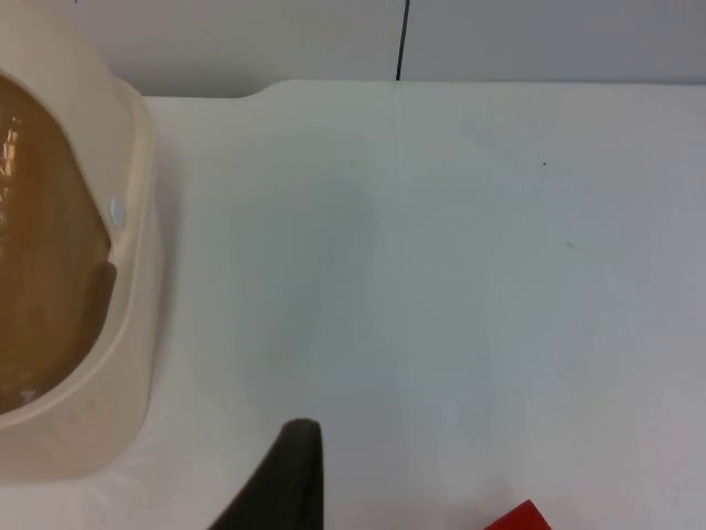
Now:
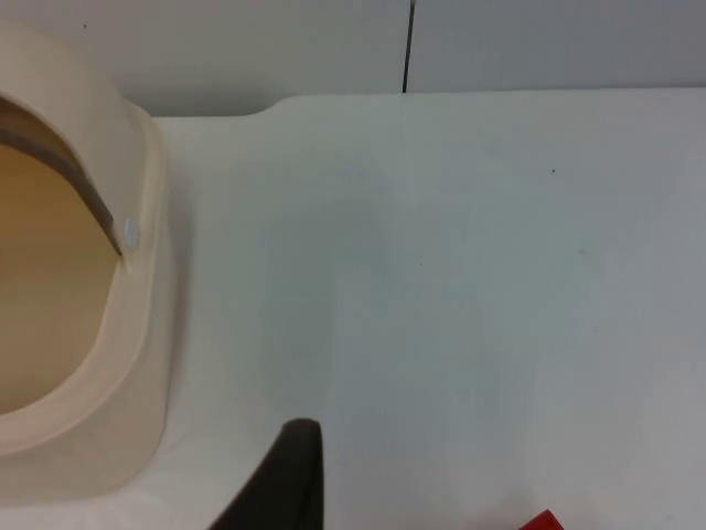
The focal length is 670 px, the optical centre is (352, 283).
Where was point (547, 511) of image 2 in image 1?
[529, 501]
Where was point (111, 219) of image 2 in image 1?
[97, 197]
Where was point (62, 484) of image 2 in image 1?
[41, 464]
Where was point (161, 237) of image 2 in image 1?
[148, 218]
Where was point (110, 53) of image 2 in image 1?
[100, 29]
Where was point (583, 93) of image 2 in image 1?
[576, 87]
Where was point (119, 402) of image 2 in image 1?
[101, 383]
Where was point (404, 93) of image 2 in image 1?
[397, 81]
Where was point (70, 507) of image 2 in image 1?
[48, 488]
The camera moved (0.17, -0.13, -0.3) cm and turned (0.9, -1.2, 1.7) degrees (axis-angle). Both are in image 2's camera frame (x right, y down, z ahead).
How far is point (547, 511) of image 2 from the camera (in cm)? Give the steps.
In image 1: (529, 501)
Lens distortion: small
With the camera's turn undone = (529, 501) rotated by (-0.9, 1.2, -1.7) degrees = (552, 508)
Shift in x = 552 - 547 = 5 px, too small to triangulate
Depth ≈ 39.9 cm
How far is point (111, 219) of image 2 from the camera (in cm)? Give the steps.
In image 1: (97, 197)
Lens distortion: small
With the camera's turn undone = (97, 197) rotated by (-0.9, 1.2, -1.7) degrees = (111, 216)
Shift in y = 216 - 219 = -3 px, too small to triangulate
Depth ≈ 36.2 cm
